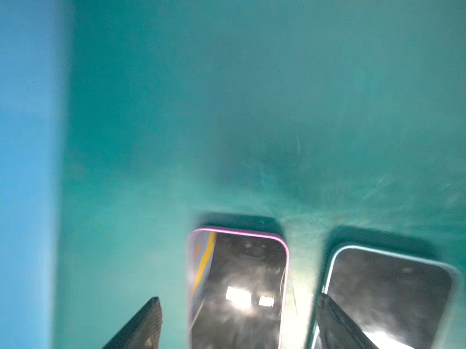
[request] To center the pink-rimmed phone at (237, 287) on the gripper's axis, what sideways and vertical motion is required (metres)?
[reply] 0.001 m to the right; 0.039 m down
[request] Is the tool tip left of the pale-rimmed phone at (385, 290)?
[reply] yep
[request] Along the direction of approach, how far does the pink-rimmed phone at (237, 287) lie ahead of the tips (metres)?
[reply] 0.041 m
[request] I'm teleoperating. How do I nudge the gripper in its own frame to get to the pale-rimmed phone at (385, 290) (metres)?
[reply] 0.099 m to the right; 0.024 m down; 0.026 m forward
